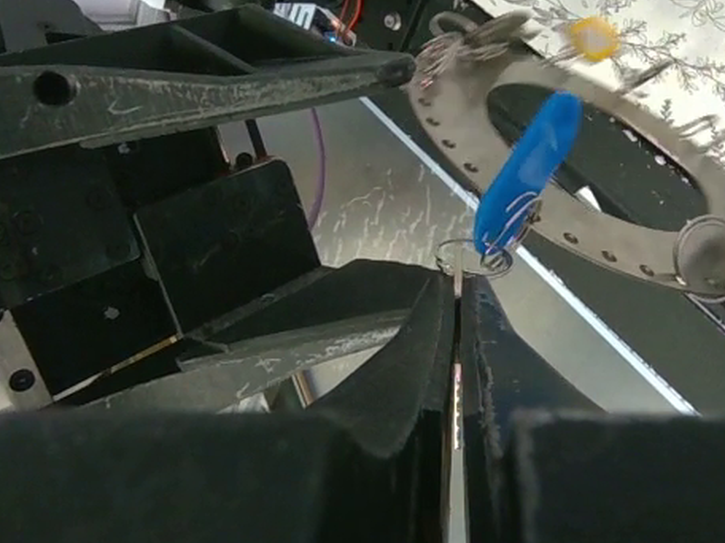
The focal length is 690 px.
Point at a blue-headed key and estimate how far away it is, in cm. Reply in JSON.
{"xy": [542, 148], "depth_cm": 16.9}
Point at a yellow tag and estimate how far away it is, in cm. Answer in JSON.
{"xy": [593, 30], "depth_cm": 43.7}
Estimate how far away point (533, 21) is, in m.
0.475
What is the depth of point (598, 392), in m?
0.496
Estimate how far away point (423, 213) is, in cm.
57.2
